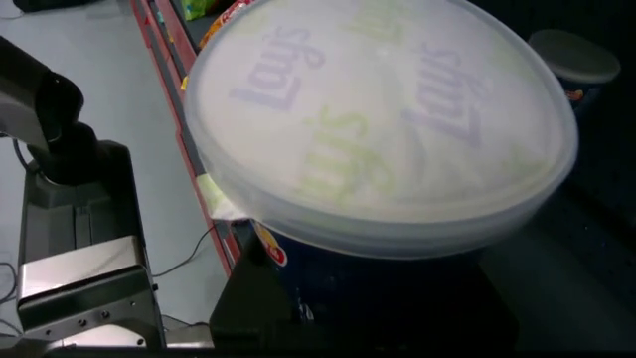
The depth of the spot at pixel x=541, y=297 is 34.2 cm.
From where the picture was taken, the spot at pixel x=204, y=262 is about 117.4 cm away.
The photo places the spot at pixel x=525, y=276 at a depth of 35.5 cm.
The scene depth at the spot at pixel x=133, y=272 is 43.3 cm.
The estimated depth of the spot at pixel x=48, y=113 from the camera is 40.7 cm.
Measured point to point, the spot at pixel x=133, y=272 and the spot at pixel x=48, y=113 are 22.8 cm apart.
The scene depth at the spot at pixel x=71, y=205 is 47.6 cm.
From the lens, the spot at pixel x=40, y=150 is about 44.2 cm away.
